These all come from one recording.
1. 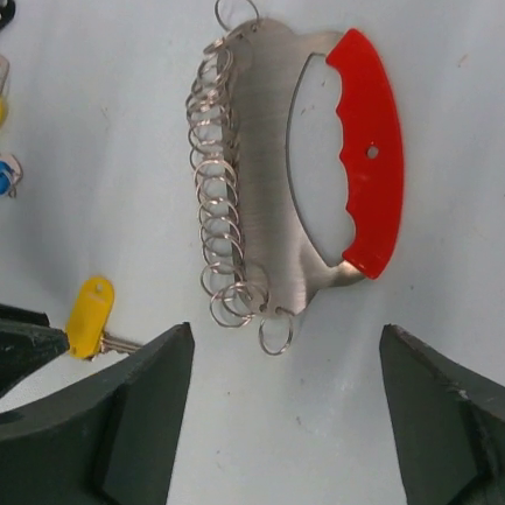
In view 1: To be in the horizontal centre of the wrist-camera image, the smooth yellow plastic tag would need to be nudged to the right.
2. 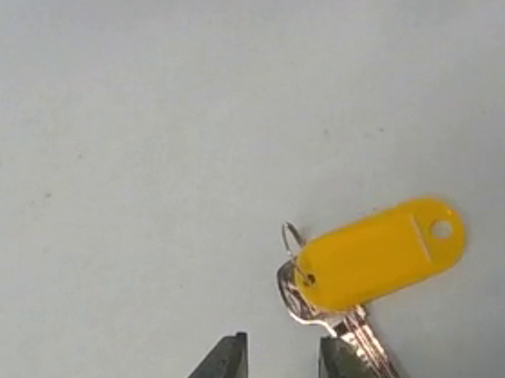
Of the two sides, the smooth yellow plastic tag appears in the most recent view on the right.
